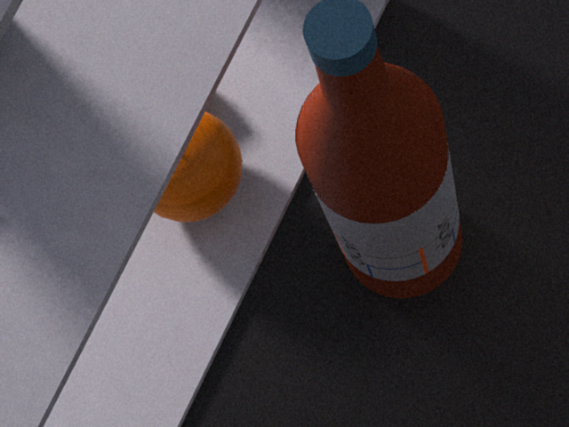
1. The bottle @ (x=377, y=157) or the surface at (x=286, y=122), farther from camera?
the surface at (x=286, y=122)
2. I need to know which is nearer the camera, the surface at (x=442, y=204) or the surface at (x=291, y=18).
the surface at (x=442, y=204)
3. Would you say the surface at (x=41, y=272) sits under 97 centimetres away from the camera?
yes
4. Distance of the surface at (x=41, y=272) relative to the bottle @ (x=377, y=157)? Round it. Spell it out.
eighteen centimetres
5. Estimate the distance between the camera and the surface at (x=125, y=299). Round it. Spell it out.
eighty-four centimetres
